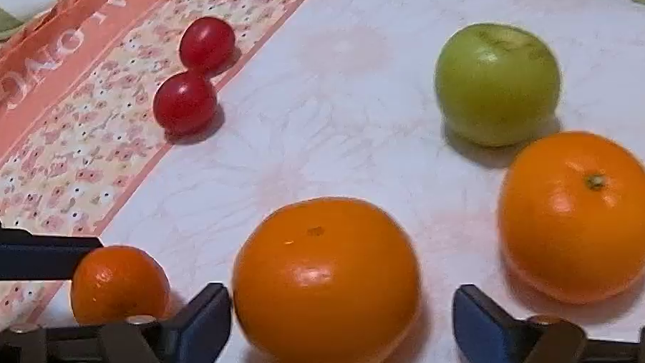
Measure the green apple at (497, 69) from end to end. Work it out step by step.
Actual size ≈ 4.8 cm
Edge pixels: (497, 24), (497, 146)
Apparent size = 146 − 24 = 122 px
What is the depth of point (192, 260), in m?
0.208
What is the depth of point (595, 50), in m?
0.251
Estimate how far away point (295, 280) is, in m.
0.140
